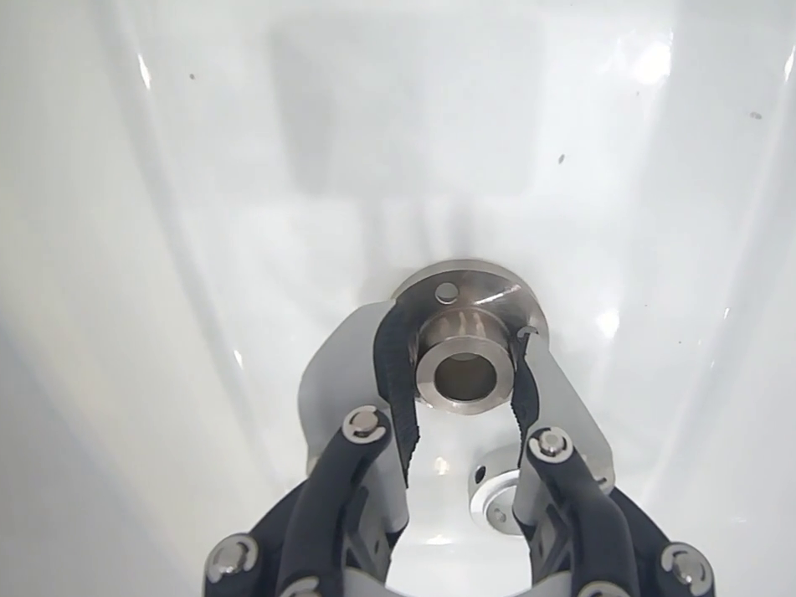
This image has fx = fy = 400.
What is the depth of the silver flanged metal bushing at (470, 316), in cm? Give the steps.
True size ≈ 4.8 cm
Edge pixels: (457, 260), (493, 406)
Apparent size = √((493 - 457)² + (406 - 260)²) = 150 px
Depth = focal length × true size / apparent size = 400 × 4.8 / 150 = 12.8 cm
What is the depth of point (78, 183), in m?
0.108
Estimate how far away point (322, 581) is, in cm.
6.1
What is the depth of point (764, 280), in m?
0.130
